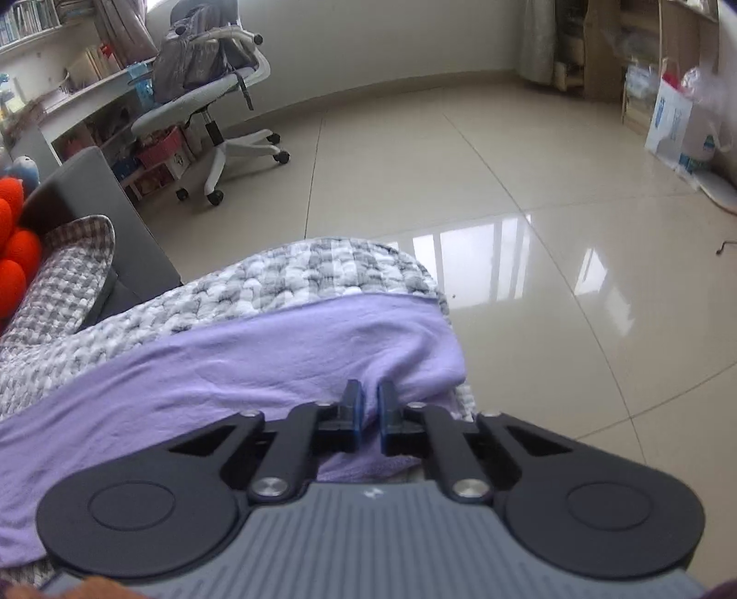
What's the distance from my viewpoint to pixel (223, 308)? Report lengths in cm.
~22.7 cm
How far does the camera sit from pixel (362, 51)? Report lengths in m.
~1.490 m
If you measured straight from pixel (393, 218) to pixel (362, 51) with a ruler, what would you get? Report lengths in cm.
~129.0 cm
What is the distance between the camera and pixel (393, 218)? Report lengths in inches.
~35.8 in
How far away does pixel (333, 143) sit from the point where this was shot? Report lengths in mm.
~1372 mm
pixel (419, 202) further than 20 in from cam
yes
